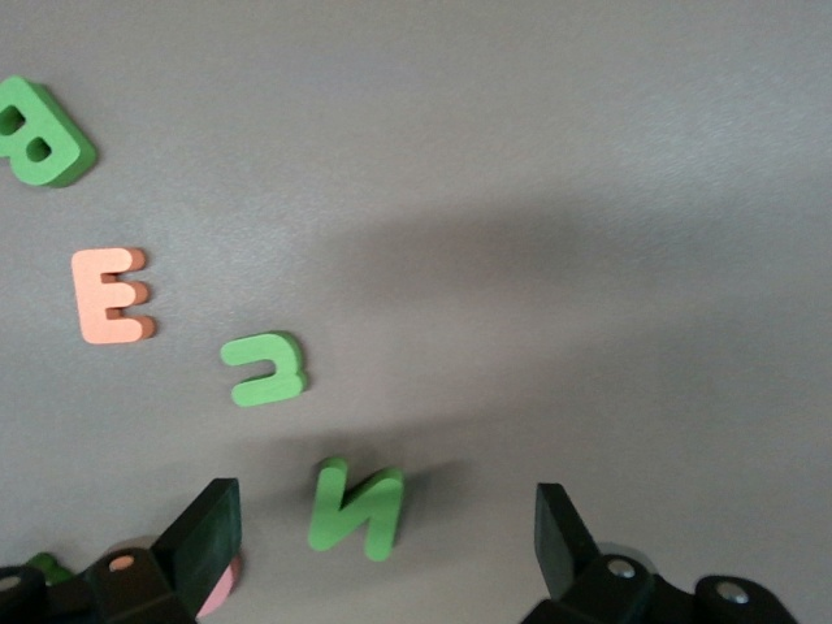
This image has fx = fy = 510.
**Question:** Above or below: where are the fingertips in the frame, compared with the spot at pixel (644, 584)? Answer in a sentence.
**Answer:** In the frame, the fingertips are above the spot at pixel (644, 584).

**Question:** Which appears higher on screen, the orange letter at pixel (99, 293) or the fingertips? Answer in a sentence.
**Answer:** The orange letter at pixel (99, 293) is higher in the image.

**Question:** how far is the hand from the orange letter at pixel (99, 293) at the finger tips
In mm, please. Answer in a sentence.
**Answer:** The gap from the gripper tips to the orange letter at pixel (99, 293) is around 118 millimeters.

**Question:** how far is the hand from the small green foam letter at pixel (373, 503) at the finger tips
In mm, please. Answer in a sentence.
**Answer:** The gap from the gripper tips to the small green foam letter at pixel (373, 503) is around 13 millimeters.

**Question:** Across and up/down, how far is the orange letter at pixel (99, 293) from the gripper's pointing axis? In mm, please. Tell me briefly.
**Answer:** It's 95 millimeters to the left and 70 millimeters up.

